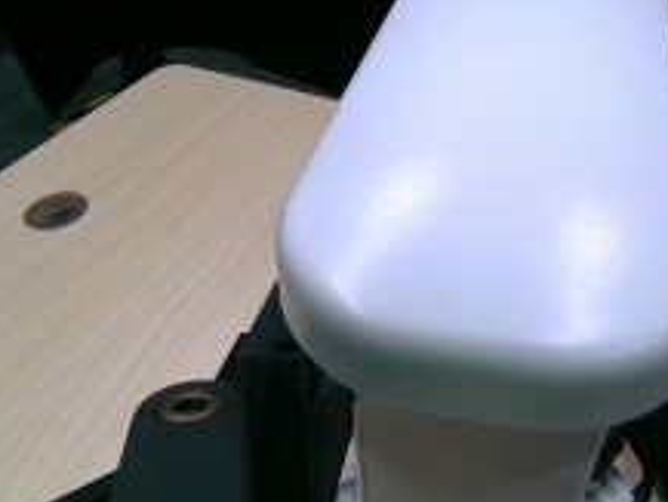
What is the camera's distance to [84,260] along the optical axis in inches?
20.87

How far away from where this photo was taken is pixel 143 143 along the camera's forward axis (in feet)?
2.11

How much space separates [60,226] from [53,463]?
221mm

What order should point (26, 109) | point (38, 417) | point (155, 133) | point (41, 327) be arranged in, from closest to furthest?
point (38, 417)
point (41, 327)
point (155, 133)
point (26, 109)

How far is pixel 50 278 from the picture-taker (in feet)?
1.70

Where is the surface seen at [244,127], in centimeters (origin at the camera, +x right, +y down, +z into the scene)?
(-8.2, -11.6, 65.1)

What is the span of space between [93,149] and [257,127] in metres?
0.15

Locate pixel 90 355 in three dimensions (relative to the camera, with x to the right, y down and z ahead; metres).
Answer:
(-0.156, 0.069, 0.459)

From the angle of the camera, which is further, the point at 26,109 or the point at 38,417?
the point at 26,109

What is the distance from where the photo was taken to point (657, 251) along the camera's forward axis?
0.202ft

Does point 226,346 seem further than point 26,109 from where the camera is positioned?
No

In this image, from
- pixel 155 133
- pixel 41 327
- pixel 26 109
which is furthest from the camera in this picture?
pixel 26 109

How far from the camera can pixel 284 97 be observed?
688 mm

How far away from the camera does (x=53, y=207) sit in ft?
1.91

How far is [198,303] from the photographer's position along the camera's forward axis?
485 mm

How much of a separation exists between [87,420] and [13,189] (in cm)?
26.7

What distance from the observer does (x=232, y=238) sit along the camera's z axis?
1.754ft

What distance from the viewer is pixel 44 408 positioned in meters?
0.43

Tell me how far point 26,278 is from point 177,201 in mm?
125

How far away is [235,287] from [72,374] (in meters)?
0.12

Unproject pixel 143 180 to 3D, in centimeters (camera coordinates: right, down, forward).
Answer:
(-16.0, -6.0, 60.0)

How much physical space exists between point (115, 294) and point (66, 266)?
0.177 ft

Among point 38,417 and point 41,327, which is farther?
point 41,327
